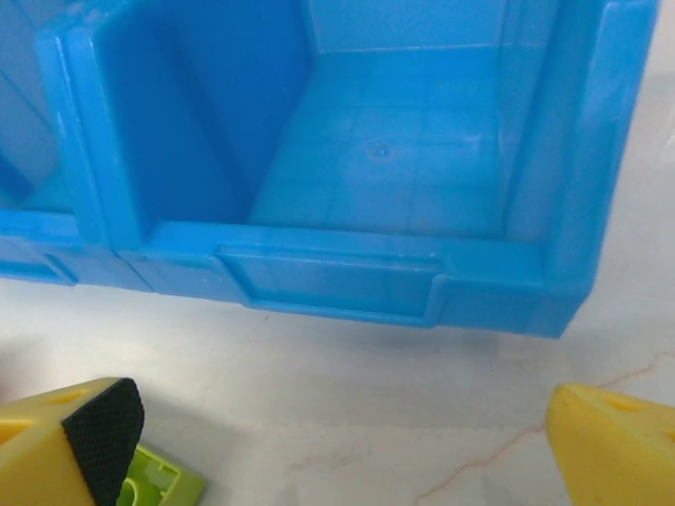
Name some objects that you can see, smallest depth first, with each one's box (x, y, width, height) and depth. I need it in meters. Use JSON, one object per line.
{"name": "green plastic block", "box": [117, 446, 88, 60], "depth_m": 0.140}
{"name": "blue plastic bin", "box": [39, 0, 619, 337], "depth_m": 0.219}
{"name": "blue plastic bin", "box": [0, 0, 149, 290], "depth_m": 0.246}

